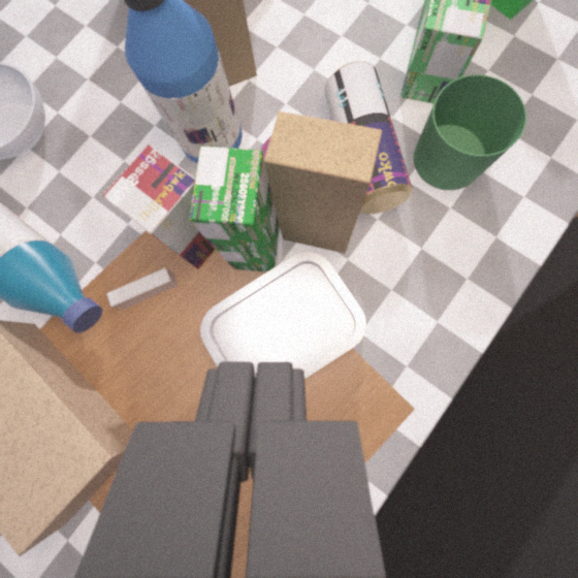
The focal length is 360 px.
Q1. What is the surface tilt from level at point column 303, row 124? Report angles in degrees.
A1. about 0 deg

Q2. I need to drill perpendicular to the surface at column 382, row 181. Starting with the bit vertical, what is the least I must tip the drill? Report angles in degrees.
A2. about 10 deg

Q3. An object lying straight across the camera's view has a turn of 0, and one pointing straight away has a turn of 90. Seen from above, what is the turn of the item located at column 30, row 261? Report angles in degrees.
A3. about 36 deg

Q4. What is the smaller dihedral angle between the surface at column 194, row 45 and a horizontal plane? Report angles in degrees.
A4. about 58 deg

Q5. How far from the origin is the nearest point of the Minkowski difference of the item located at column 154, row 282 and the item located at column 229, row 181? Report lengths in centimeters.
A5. about 5.7 cm

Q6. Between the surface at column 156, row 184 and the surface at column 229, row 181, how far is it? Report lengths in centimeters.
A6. about 6.5 cm

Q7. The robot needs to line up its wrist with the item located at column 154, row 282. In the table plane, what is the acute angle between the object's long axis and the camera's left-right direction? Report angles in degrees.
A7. about 24 deg

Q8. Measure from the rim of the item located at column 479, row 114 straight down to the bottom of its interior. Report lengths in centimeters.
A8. about 6.2 cm

